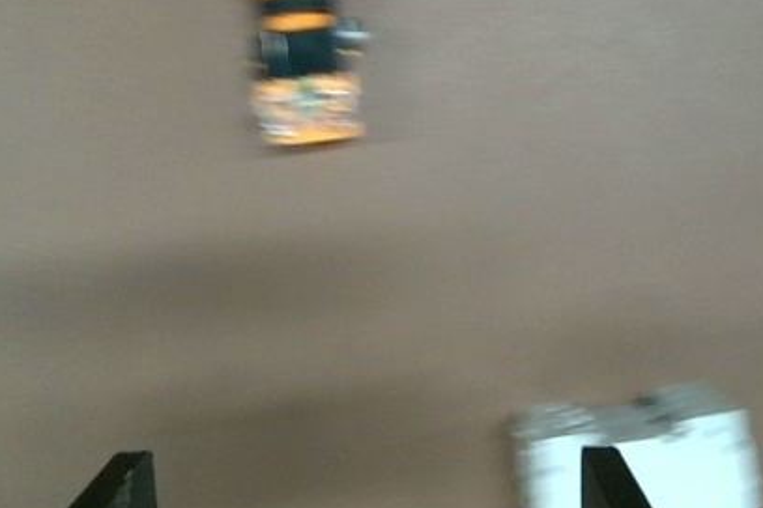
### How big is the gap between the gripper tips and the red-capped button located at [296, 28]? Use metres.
~0.152 m

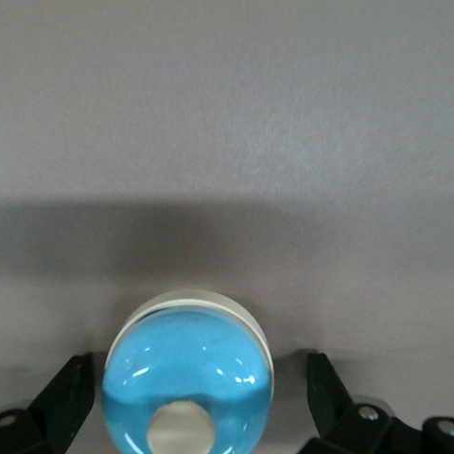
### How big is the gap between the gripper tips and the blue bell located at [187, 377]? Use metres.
~0.052 m

